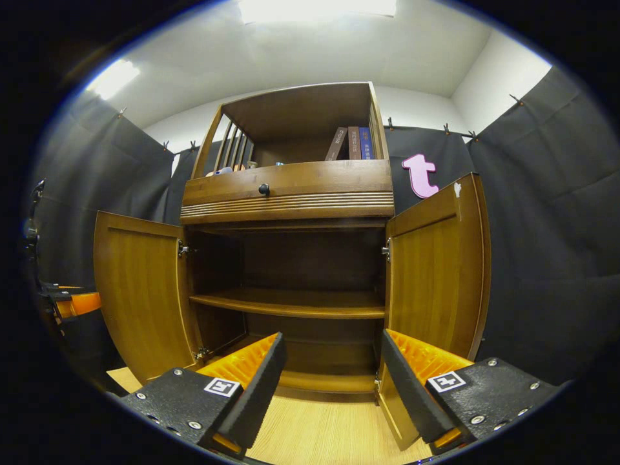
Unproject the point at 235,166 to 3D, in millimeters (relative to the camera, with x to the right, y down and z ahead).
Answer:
(-309, -305, 771)

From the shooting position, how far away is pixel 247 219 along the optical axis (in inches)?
15.61

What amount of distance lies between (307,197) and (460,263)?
29.3 centimetres

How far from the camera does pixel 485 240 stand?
118 mm

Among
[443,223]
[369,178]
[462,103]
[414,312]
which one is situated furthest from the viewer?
[462,103]

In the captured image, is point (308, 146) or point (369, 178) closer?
point (369, 178)

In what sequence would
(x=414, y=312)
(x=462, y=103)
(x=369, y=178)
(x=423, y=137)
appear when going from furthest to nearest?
(x=462, y=103)
(x=423, y=137)
(x=369, y=178)
(x=414, y=312)

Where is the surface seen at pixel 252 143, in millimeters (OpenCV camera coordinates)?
(-270, -458, 836)

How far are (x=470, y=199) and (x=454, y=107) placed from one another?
2166 millimetres

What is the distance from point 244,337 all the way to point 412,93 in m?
2.433

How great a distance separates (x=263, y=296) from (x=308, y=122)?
2.340 ft

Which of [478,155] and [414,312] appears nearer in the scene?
[414,312]

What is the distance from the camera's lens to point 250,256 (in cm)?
79.5

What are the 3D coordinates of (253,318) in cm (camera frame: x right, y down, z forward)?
(-24.3, 40.0, 77.5)

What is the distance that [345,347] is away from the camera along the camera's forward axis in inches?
26.38

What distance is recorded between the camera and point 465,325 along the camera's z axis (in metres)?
0.123

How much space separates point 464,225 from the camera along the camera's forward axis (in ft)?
0.473

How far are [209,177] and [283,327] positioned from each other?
2.224 ft

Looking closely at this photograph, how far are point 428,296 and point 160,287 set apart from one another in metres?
0.539

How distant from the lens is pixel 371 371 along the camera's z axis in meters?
0.472

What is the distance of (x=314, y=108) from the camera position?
610 millimetres

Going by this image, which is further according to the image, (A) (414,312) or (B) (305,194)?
(B) (305,194)

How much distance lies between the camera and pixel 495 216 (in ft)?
2.173
